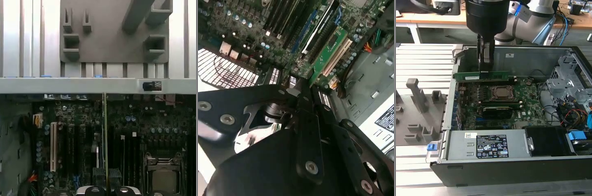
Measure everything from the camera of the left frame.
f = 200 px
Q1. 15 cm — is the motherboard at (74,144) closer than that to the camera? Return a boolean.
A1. False

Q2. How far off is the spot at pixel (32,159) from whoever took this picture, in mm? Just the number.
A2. 346

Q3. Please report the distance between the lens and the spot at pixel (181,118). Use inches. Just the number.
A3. 14.1

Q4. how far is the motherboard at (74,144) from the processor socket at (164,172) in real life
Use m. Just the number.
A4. 0.168

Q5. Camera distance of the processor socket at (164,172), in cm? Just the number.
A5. 34.7

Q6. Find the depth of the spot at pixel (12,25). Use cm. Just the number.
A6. 37.2

